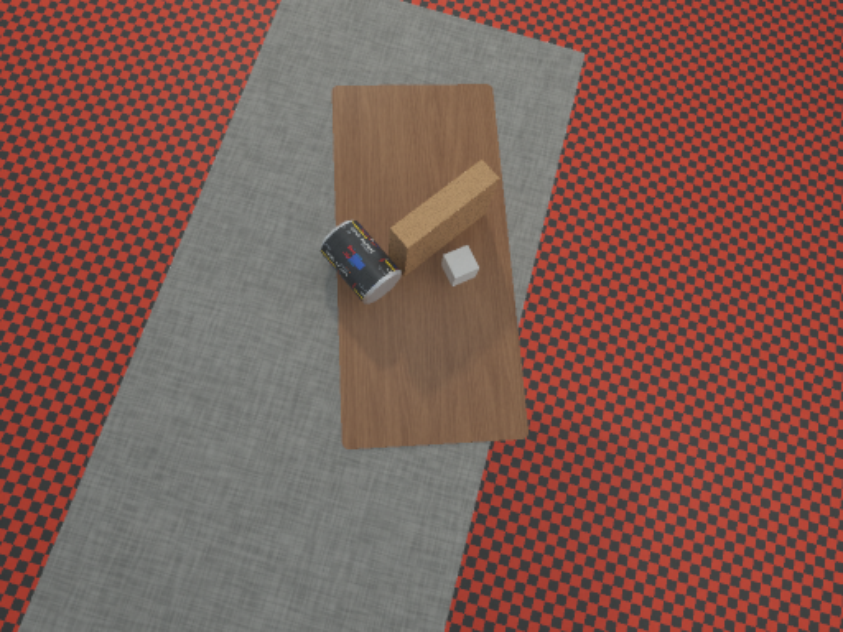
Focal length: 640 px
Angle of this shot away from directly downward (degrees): 16
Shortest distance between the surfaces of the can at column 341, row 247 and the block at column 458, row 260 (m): 0.070
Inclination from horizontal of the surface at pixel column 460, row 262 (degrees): 1
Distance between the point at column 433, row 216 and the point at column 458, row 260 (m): 0.099
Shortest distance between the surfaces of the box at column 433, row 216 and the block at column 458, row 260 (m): 0.020
